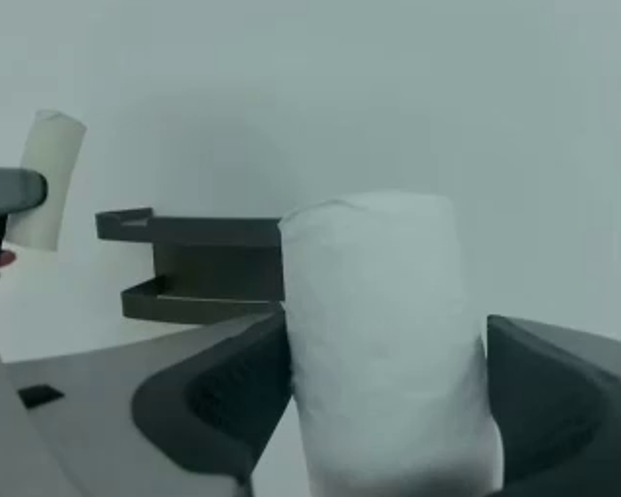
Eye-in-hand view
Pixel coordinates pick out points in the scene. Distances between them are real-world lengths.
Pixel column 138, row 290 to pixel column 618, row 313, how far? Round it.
Roughly 62 cm.

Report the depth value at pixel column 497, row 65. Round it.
Roughly 25 cm.

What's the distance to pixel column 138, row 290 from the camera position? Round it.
Roughly 27 cm.

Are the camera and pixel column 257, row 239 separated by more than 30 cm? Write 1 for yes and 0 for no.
0

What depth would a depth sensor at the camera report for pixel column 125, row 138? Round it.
Roughly 32 cm.

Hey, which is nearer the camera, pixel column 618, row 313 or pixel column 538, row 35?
Pixel column 538, row 35.

